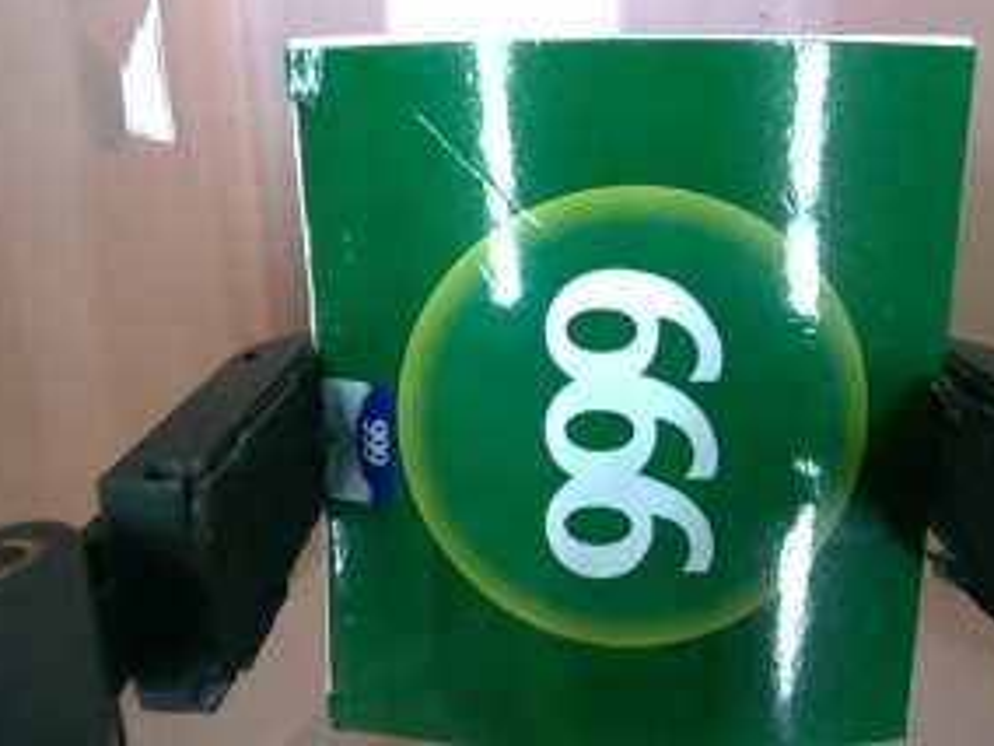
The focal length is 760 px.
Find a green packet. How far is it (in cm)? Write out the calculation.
Location: (635, 222)
Opposite edges: (330, 390), (925, 390)
Size in the image = 925 - 330 = 595 px
Physical size ≈ 6.1 cm
Distance = focal length × physical size / size in the image = 760 × 6.1 / 595 = 7.8 cm
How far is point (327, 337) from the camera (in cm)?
7.9
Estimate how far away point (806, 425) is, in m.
0.077
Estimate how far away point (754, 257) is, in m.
0.074
